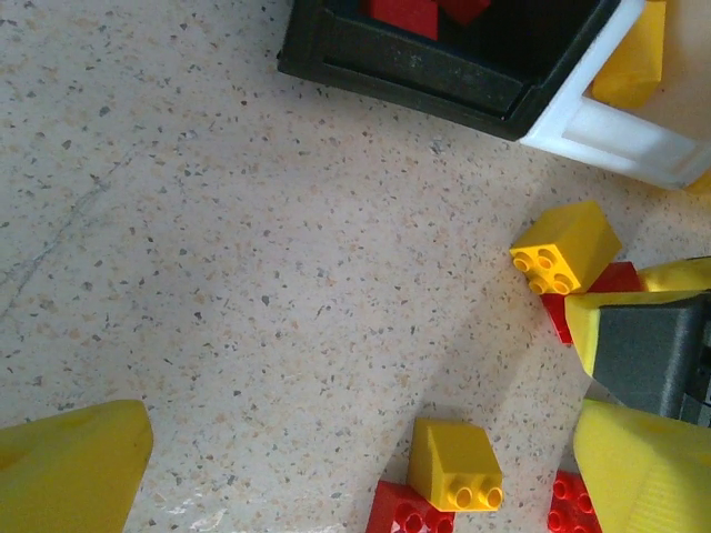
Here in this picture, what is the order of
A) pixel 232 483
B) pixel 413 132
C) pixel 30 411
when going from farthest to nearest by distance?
pixel 413 132 → pixel 232 483 → pixel 30 411

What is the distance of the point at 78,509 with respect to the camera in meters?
0.072

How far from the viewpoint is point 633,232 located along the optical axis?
0.277m

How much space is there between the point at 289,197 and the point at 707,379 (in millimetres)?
182

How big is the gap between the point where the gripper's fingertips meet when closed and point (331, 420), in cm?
10.6

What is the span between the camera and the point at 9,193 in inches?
6.02

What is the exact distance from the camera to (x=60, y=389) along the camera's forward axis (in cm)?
15.5

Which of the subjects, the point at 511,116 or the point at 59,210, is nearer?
the point at 59,210

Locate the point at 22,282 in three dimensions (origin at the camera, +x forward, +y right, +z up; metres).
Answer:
(0.153, -0.119, -0.006)

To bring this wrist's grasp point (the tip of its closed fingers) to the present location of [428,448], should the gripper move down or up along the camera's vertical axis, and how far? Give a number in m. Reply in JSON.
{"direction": "down", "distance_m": 0.047}

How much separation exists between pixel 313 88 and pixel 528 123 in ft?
0.331

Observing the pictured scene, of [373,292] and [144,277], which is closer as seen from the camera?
[144,277]

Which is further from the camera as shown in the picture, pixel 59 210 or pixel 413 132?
pixel 413 132

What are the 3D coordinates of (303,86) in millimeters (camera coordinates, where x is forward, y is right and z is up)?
(197, -24, 82)

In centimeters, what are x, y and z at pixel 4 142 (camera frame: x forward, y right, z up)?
(15.3, -12.5, 4.4)

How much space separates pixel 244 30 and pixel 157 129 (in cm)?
6.0

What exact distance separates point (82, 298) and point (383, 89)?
0.143 metres

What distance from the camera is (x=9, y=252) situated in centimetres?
15.2

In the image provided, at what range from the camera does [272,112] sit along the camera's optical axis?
0.191 metres

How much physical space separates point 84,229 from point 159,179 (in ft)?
0.109

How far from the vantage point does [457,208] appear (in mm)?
225

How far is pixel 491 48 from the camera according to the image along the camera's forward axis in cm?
22.1

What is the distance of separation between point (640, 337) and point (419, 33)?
0.157 meters

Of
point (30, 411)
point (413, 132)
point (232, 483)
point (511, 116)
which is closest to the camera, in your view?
point (30, 411)

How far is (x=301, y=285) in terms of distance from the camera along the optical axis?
0.192 m

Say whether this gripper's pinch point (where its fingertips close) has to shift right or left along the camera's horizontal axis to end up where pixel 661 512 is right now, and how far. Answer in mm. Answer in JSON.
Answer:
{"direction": "right", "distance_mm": 48}

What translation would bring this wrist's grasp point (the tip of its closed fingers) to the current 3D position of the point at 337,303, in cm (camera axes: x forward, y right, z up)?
(10.4, -1.0, 1.7)
